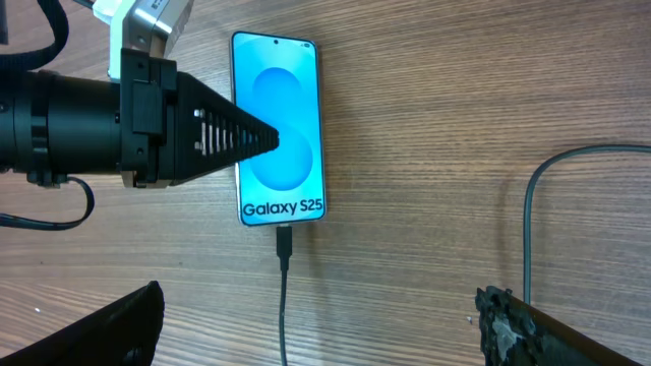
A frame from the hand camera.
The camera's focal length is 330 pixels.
For a straight-on approach to the phone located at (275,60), shift the end effector 0.038 m left and 0.051 m up.
Projected onto the approach axis, the distance from the fingertips to the phone comes to 0.200 m.
